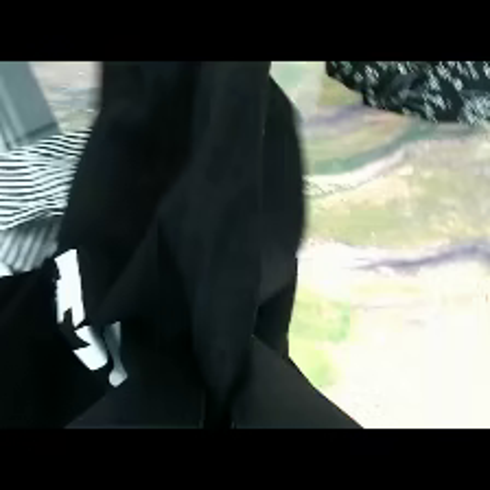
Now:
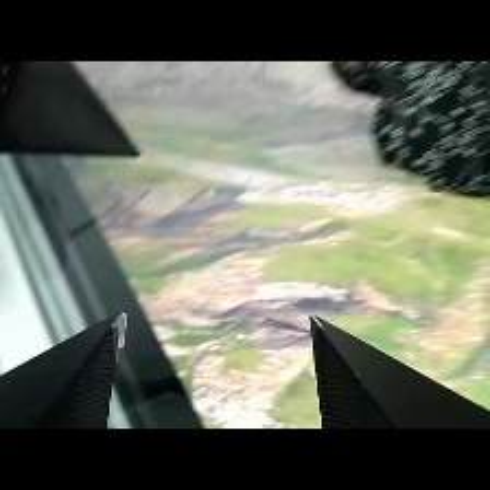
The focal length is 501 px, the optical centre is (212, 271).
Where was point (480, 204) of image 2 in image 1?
[396, 123]
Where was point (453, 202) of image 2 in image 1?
[375, 119]
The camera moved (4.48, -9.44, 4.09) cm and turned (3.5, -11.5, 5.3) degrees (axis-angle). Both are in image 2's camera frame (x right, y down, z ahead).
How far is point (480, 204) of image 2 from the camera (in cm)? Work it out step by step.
Same point in image 1: (396, 123)
Lens distortion: small
Corrected for the turn = (396, 123) rotated by (-3.5, 11.5, -5.3) degrees = (501, 121)
Shift in y = 121 - 204 = -83 px
Pixels from centre = 121 - 271 = -150 px
Depth = (focal length × move down - pixels from centre × move ahead) / shift = (501 × (-9.44) - (-150) × 4.09) / (-83) = (-4729.44 - (-613.5)) / (-83) = -4115.94 / (-83) = 49.6 cm
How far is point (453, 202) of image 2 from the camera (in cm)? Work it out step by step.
Same point in image 1: (375, 119)
Lens distortion: small
Corrected for the turn = (375, 119) rotated by (-3.5, 11.5, -5.3) degrees = (476, 120)
Shift in y = 120 - 202 = -82 px
Pixels from centre = 120 - 271 = -151 px
Depth = (focal length × move down - pixels from centre × move ahead) / shift = (501 × (-9.44) - (-151) × 4.09) / (-82) = (-4729.44 - (-617.59)) / (-82) = -4111.85 / (-82) = 50.1 cm
